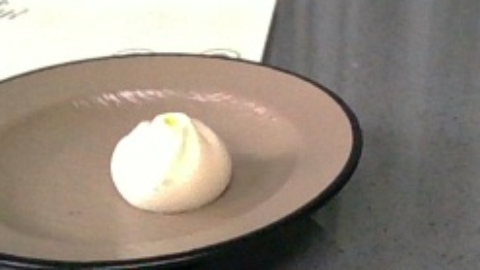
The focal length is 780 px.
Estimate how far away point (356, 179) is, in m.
0.45
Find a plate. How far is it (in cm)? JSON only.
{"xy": [22, 171], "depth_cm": 39.4}
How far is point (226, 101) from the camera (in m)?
0.46
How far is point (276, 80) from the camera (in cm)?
45.5
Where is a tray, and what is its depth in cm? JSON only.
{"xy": [2, 33], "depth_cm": 65.2}
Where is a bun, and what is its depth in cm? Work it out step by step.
Location: (171, 162)
Edge pixels: (111, 163), (232, 163)
Span in the image = 232 - 111 = 121 px
Real span ~ 5.7 cm
Distance = focal length * real span / span in the image = 780 * 5.7 / 121 = 36.7 cm
